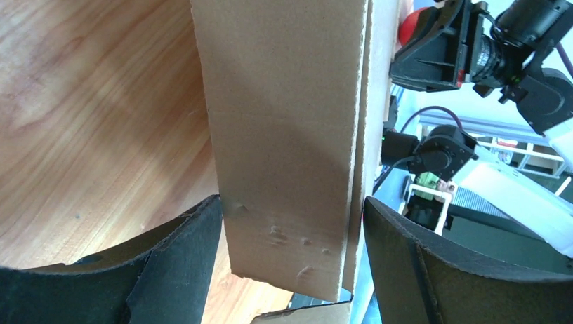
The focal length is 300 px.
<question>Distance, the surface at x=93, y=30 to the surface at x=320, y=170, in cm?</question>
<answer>~12 centimetres</answer>
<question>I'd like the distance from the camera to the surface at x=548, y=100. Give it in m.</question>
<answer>~0.35 metres</answer>
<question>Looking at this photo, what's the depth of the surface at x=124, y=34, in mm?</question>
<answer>~148 millimetres</answer>
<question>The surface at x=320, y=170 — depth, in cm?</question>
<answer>~12 centimetres</answer>
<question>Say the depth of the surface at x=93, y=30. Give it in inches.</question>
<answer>~5 inches</answer>
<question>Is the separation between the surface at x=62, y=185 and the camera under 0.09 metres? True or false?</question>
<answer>false</answer>
